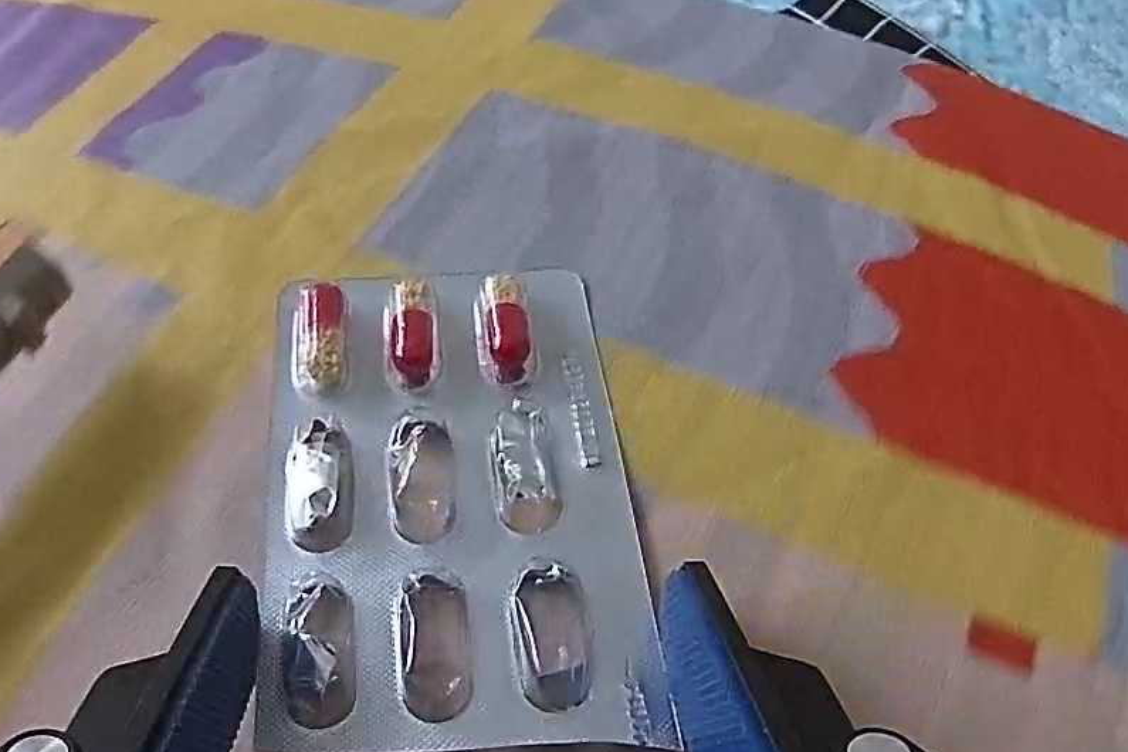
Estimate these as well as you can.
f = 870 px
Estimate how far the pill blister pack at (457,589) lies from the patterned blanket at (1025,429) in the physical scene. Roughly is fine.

Roughly 109 mm in a straight line.

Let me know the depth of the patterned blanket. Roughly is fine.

Somewhere near 141 mm.

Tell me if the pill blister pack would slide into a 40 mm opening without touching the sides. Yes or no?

no

